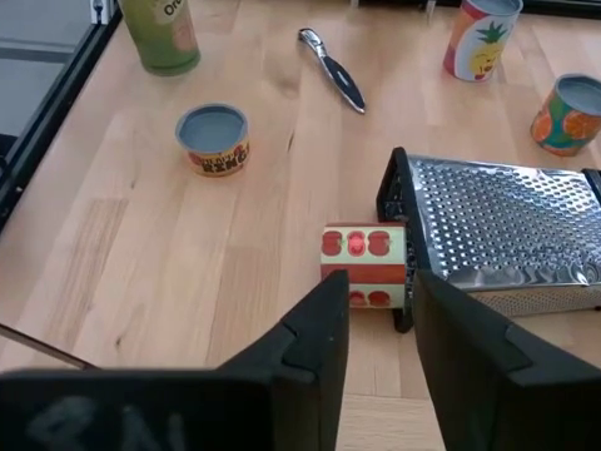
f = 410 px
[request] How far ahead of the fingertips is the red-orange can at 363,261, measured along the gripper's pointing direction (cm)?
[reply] 15 cm.
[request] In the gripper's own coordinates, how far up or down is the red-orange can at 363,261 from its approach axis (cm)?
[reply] Down: 6 cm.
